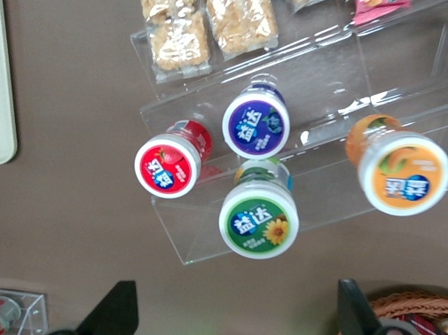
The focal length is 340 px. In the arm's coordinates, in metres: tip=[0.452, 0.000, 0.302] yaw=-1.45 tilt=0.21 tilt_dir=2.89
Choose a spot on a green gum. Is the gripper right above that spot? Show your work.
Green gum: pixel (259, 215)
Going straight down, the gripper lands at: (257, 207)
Error right in the picture ≈ 0.002 m
Error up in the picture ≈ -0.006 m
Picture right, in the arm's axes = (cos(yaw), sin(yaw)) = (cos(-1.45), sin(-1.45)) = (0.121, -0.993)
Picture up, in the arm's axes = (-sin(yaw), cos(yaw)) = (0.993, 0.121)
Move = error right * picture right + error up * picture up = 0.002 * (0.121, -0.993) + (-0.006) * (0.993, 0.121) = (-0.006, -0.003) m
Target = tip + move = (0.452, 0.000) + (-0.006, -0.003) = (0.446, -0.003) m
Length of the move = sqrt((-0.006)^2 + (-0.003)^2) = 0.007 m
Lined up (within 0.02 m)? 0.007 < 0.02, so yes
